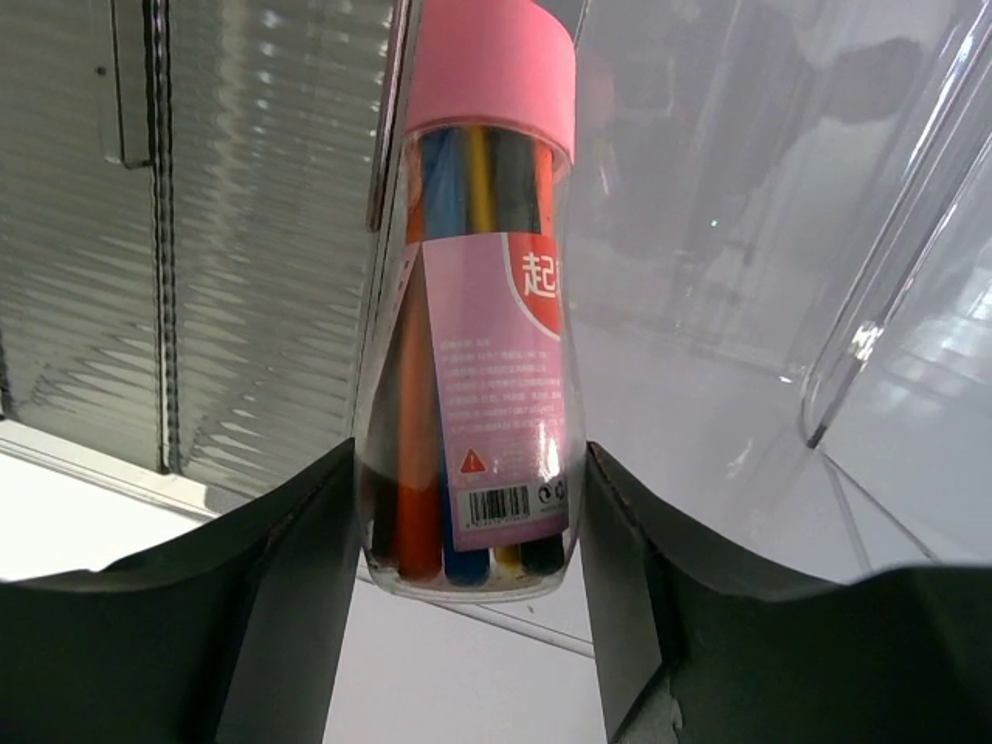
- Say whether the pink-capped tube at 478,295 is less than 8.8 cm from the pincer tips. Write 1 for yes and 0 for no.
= 1
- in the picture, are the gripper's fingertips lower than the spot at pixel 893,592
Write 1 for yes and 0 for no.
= 0
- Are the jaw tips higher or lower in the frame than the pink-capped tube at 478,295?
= lower
